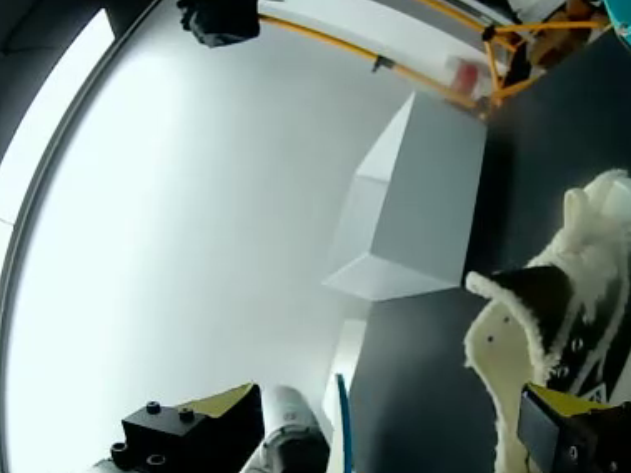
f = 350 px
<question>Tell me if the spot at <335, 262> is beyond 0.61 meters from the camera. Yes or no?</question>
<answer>yes</answer>
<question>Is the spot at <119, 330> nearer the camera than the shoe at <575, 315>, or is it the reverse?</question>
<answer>the shoe at <575, 315></answer>
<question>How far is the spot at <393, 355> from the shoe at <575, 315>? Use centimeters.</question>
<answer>49.1 centimeters</answer>
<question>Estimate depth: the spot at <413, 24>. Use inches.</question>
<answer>72.8 inches</answer>
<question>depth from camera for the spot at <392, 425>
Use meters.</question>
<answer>0.507 meters</answer>
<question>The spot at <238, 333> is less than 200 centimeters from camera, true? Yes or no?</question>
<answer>yes</answer>
